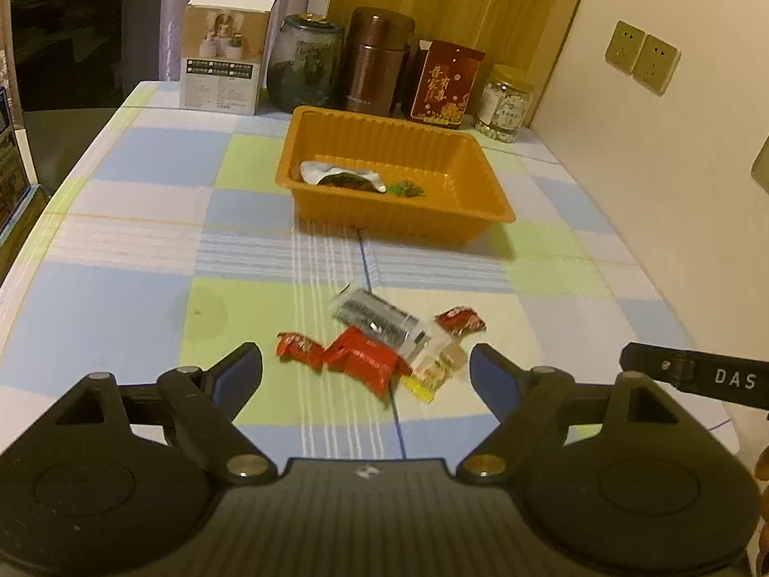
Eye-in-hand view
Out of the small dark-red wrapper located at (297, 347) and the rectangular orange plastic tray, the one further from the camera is the rectangular orange plastic tray.
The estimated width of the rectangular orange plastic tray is 27.4 cm.
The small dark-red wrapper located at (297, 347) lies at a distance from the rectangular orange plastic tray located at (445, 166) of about 39.5 cm.
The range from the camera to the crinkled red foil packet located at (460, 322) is 38.2 cm.
